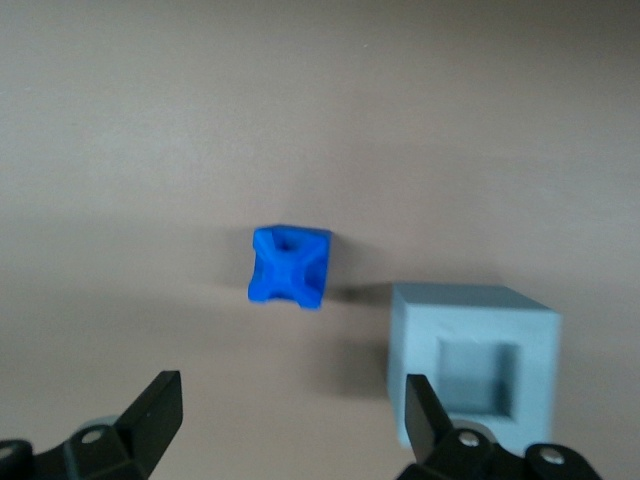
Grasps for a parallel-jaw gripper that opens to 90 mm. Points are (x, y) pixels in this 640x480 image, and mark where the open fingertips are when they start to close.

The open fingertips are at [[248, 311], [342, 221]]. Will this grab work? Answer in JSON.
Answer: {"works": true}

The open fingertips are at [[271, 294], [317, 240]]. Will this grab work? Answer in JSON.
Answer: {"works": false, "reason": "too_narrow"}

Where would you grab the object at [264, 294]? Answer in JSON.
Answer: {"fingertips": [[240, 259], [345, 267]]}

